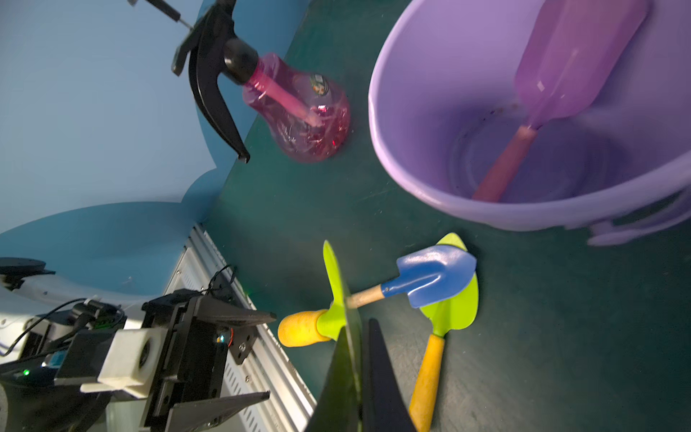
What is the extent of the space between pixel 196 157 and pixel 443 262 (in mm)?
638

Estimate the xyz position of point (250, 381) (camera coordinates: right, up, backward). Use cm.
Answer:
(-17.1, -29.7, -43.6)

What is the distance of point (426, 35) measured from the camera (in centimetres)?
22.4

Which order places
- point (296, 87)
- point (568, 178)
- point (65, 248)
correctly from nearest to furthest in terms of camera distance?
point (568, 178) < point (296, 87) < point (65, 248)

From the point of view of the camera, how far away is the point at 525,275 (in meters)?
0.260

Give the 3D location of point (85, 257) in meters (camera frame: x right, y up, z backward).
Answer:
(-0.612, -0.118, -0.567)

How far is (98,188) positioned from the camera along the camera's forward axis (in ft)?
1.750

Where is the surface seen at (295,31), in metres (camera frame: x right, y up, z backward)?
(-0.139, 0.445, -0.668)

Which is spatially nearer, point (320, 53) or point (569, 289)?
point (569, 289)

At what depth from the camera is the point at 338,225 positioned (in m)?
0.417

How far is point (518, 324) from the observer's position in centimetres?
25.2

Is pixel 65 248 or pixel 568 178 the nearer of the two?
pixel 568 178

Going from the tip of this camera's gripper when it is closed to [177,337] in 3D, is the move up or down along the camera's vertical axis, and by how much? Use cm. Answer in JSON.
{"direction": "down", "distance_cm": 7.0}

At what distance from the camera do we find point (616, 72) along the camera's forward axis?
21.0 cm

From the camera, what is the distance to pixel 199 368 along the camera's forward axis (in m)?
0.239

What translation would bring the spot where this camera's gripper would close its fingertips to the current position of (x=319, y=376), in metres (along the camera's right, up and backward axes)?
(-0.045, -0.191, -0.269)

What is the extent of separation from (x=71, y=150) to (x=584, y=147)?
32.92 inches

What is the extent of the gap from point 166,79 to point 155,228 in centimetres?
35.2

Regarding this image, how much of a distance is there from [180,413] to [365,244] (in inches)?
10.46

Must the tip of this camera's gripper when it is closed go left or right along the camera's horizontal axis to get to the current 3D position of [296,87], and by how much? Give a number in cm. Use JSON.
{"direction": "left", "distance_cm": 7.8}

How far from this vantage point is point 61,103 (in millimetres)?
450

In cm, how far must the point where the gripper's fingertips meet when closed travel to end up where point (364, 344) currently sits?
1.5

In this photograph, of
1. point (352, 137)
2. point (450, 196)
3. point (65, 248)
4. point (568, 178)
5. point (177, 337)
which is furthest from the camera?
point (65, 248)

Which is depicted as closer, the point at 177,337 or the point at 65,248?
the point at 177,337

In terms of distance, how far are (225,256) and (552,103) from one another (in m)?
0.635

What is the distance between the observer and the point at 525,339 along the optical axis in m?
0.247

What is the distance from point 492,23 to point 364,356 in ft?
0.941
